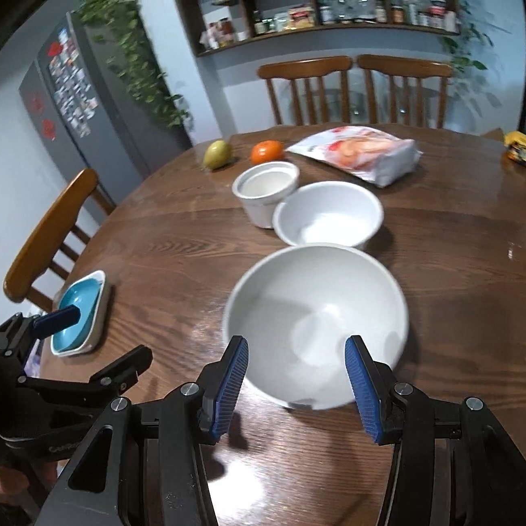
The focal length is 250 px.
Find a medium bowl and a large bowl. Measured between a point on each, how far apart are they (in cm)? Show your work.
Medium bowl: pixel (328, 215), depth ~ 31.2 cm
Large bowl: pixel (316, 320), depth ~ 23.6 cm
Offset across the image ~ 12.3 cm
Depth offset = 31.2 - 23.6 = 7.6 cm
Total distance = sqrt(offset across the image**2 + depth offset**2) = sqrt(12.3**2 + 7.6**2) = 14.5 cm
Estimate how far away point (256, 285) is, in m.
0.225
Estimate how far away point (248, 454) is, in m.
0.176
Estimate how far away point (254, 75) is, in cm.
103.7
